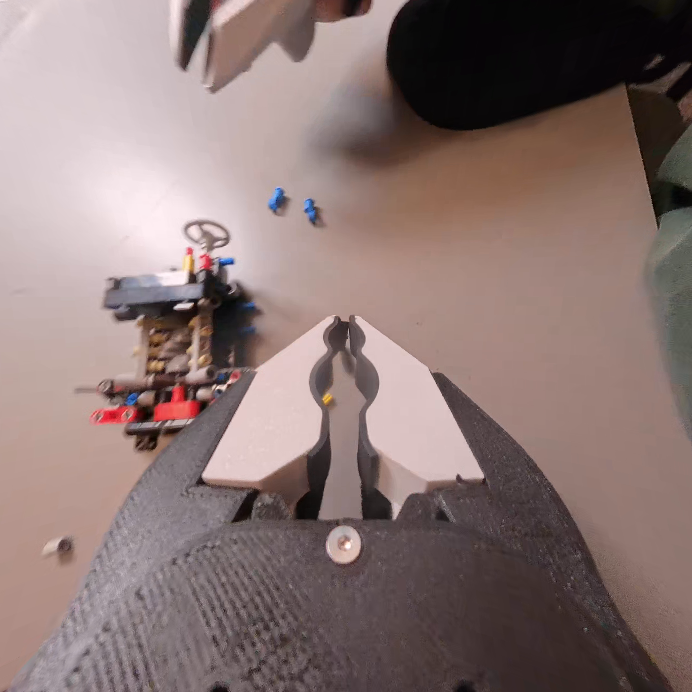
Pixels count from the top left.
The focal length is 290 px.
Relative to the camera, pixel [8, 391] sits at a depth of 0.19 meters.
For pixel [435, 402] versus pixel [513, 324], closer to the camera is pixel [435, 402].
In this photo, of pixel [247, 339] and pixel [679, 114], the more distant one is pixel [679, 114].
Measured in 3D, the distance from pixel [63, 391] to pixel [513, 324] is 0.29 meters.
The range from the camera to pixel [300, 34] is 0.16 meters.
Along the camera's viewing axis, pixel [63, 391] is 0.19 meters out.
